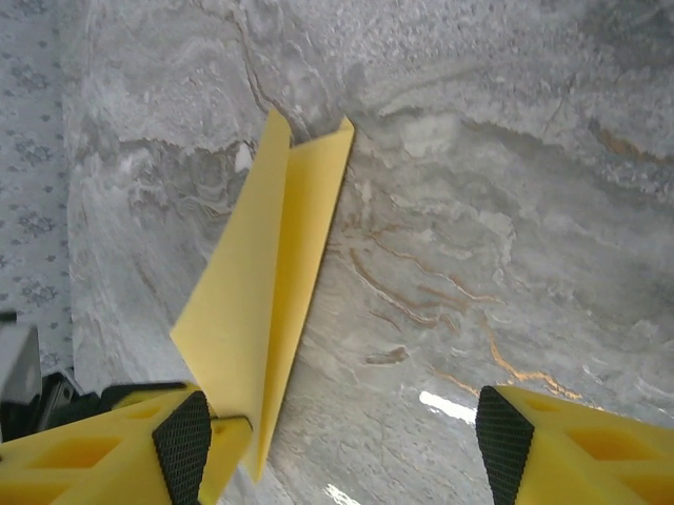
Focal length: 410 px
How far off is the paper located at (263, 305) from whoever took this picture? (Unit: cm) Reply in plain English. The camera is 18.8 centimetres from the paper located at (263, 305).
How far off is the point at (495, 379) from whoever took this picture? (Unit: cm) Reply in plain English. The camera is 14.1 centimetres from the point at (495, 379).
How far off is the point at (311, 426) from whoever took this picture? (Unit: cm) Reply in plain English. The camera is 21.6 centimetres from the point at (311, 426).
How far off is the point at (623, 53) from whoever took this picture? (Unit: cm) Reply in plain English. The camera is 10.9 centimetres from the point at (623, 53).
